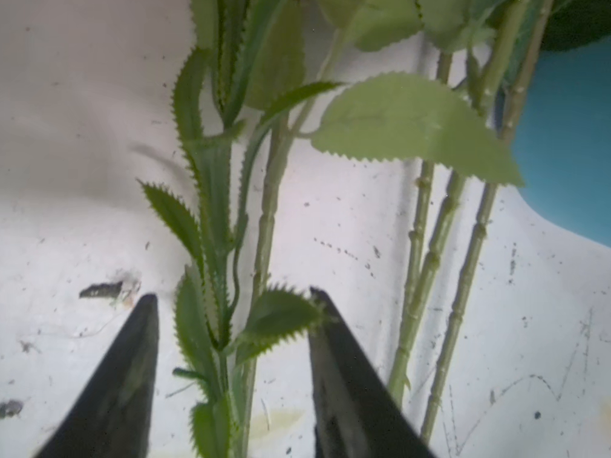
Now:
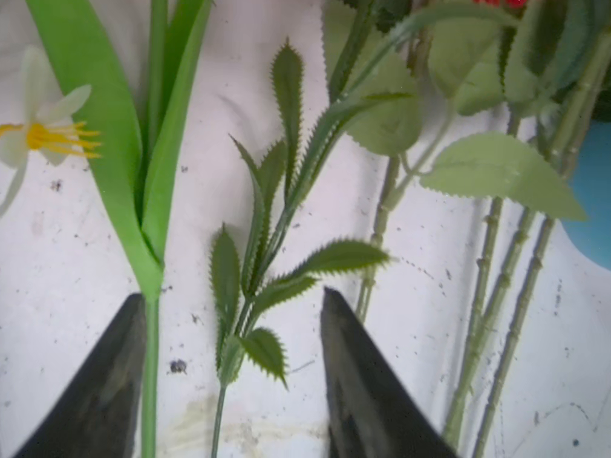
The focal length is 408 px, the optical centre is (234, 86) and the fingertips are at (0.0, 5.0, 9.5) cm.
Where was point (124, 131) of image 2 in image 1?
out of view
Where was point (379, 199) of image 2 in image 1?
[266, 171]
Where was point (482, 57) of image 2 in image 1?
out of view
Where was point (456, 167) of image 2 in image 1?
[359, 123]
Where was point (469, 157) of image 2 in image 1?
[375, 108]
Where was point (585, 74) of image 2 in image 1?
out of view
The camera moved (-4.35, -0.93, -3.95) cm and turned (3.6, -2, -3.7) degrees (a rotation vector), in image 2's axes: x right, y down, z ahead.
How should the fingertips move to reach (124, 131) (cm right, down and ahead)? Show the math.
In image 1: out of view, so can't triangulate
Estimated depth ~ 11.6 cm
Right of the camera = (x - centre x) * depth / focal length = (124 - 234) * 11.6 / 408 = -3.1 cm
Down from the camera = (y - centre y) * depth / focal length = (131 - 86) * 11.6 / 408 = 1.3 cm
Offset = (right, down, depth) - fingertips = (-3.1, 1.3, 11.6) - (0.0, 5.0, 9.5) = (-3.1, -3.7, 2.1) cm
Between the fingers? no
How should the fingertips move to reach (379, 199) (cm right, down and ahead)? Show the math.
In image 1: (266, 171)
Lens distortion: small
Corrected for the turn = (266, 171) rotated by (-3.6, 2, 3.7) degrees = (274, 201)
Parallax in x = 274 - 379 = -105 px
Pixels from centre = 274 - 234 = 40 px
Depth = (focal length * move right - pixels from centre * move ahead) / parallax = (408 * (-4.35) - 40 * (-3.95)) / (-105) = (-1774.8 - (-158)) / (-105) = -1616.8 / (-105) = 15.4 cm
Right of the camera ~ 5.5 cm
Down from the camera ~ 4.0 cm
Offset = (right, down, depth) - fingertips = (5.5, 4.0, 15.4) - (0.0, 5.0, 9.5) = (5.5, -1.0, 5.9) cm
Between the fingers? no
